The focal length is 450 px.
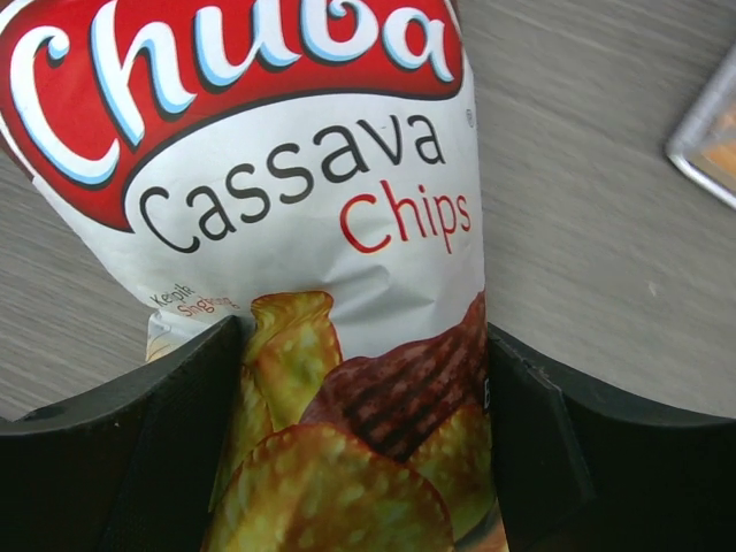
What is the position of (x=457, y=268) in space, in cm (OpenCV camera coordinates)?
(2.2, -0.3, 11.4)

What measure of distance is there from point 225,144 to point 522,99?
0.14m

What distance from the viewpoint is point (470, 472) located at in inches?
4.30

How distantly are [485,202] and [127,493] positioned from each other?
0.547 feet

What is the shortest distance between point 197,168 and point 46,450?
0.224ft

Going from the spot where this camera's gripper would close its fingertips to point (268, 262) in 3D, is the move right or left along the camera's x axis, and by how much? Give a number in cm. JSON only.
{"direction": "left", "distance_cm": 2.1}

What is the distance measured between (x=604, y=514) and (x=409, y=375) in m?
0.05

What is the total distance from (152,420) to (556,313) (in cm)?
16.6

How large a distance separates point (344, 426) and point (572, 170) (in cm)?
15.4

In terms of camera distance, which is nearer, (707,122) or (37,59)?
(37,59)

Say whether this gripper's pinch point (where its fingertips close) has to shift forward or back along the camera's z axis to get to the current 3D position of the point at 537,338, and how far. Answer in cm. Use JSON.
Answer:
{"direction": "forward", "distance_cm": 4.7}

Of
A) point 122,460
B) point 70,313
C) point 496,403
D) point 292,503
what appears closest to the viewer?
point 122,460

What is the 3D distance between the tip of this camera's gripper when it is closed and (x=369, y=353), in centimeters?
4.5

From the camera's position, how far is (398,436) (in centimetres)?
10.2

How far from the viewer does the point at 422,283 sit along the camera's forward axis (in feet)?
0.35

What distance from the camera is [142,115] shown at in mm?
103

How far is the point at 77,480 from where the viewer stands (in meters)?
0.06

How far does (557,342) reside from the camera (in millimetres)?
196

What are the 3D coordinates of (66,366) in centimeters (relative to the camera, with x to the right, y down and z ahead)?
(-13.8, 4.0, 20.4)

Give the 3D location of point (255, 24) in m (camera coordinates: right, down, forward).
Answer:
(-0.025, -0.056, 0.099)

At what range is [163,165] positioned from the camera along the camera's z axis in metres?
0.10

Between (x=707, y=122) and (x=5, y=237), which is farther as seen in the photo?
(x=5, y=237)

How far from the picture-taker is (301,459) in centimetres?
9.8

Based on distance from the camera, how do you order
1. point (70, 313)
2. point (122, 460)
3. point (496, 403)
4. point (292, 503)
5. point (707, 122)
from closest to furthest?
point (122, 460), point (292, 503), point (496, 403), point (707, 122), point (70, 313)

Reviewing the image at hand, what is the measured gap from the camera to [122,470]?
72 mm

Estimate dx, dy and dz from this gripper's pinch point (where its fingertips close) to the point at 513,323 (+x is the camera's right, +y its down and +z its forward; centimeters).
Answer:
(6.6, 0.1, 4.7)

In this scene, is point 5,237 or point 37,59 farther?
point 5,237
